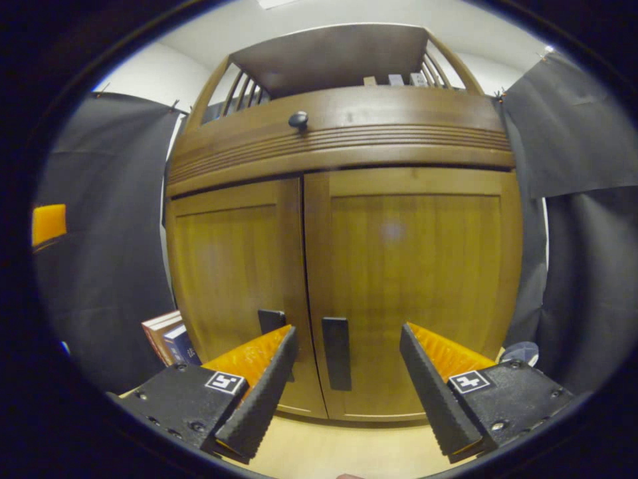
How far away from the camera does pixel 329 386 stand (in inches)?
10.52

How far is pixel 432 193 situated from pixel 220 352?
1.461 ft

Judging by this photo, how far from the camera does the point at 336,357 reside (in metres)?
0.246

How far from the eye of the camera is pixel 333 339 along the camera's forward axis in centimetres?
24.4

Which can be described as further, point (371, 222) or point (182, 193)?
point (182, 193)

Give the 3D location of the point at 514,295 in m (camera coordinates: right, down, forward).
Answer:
(0.246, 0.082, 0.178)

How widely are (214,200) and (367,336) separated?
29.8 centimetres

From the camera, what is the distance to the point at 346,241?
9.37 inches

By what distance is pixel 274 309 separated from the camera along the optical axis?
270mm

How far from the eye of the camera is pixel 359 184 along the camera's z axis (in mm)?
228

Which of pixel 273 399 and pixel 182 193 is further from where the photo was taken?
pixel 182 193

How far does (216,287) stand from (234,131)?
267 millimetres

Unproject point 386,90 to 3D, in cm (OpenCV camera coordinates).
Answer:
(8.2, -23.4, 21.3)

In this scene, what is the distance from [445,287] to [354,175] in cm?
18.1

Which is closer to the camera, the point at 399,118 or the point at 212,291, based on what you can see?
the point at 399,118

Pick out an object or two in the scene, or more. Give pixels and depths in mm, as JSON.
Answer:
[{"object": "shoe cabinet", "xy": [346, 219], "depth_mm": 236}]

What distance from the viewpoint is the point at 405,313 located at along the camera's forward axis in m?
0.225

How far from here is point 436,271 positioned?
212 millimetres
